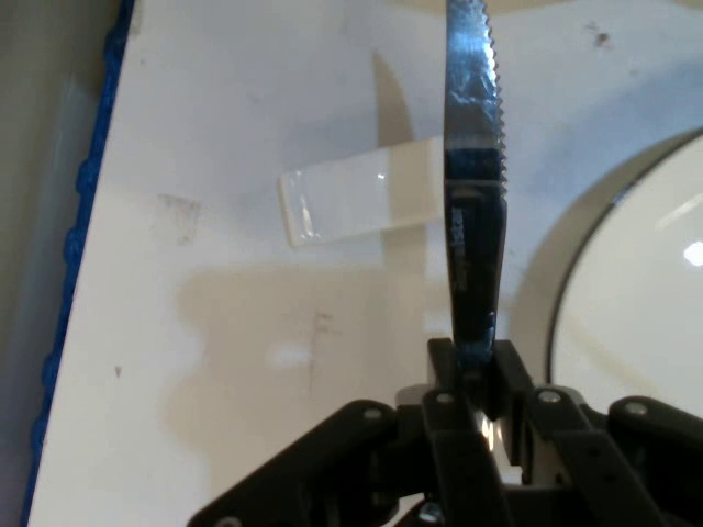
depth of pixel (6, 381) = 59 centimetres
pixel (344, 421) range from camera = 13 centimetres
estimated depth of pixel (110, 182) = 28 centimetres
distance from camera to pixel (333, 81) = 26 centimetres
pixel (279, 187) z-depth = 26 centimetres
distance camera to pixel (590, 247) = 22 centimetres
